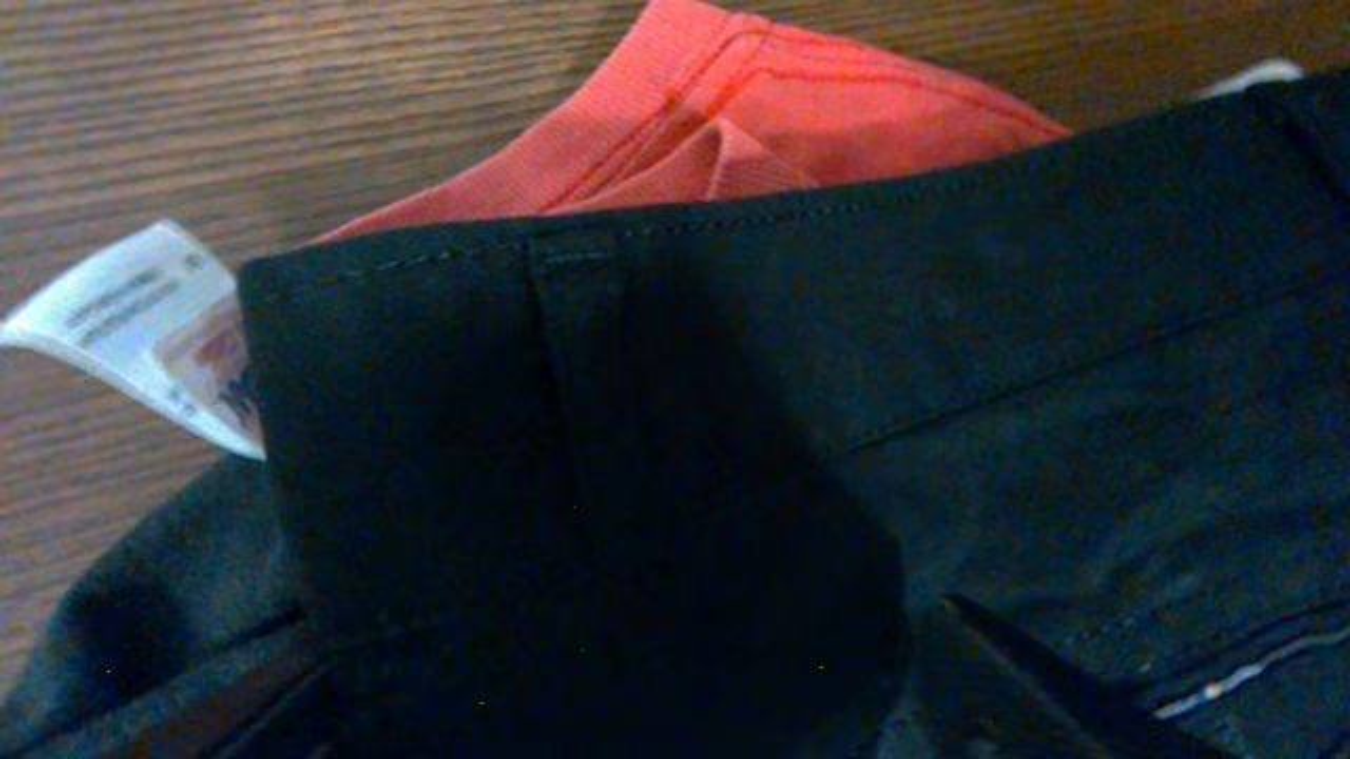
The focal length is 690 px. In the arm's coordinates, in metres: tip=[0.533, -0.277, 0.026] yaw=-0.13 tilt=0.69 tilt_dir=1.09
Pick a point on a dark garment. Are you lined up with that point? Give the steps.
Dark garment: pixel (635, 420)
Spot straight below the gripper: (667, 629)
Gap right in the image: about -0.006 m
Gap up in the image: about 0.028 m
Image right, in the arm's axes = (cos(yaw), sin(yaw)) = (cos(-0.13), sin(-0.13)) = (0.992, -0.130)
Image up, in the arm's axes = (-sin(yaw), cos(yaw)) = (0.130, 0.992)
Move = gap right * image right + gap up * image up = -0.006 * (0.992, -0.130) + 0.028 * (0.130, 0.992) = (-0.002, 0.029) m
Target = tip + move = (0.533, -0.277) + (-0.002, 0.029) = (0.531, -0.248) m
Length of the move = sqrt((-0.002)^2 + 0.029^2) = 0.029 m
Lined up (within 0.02 m)? 0.029 >= 0.02, so no
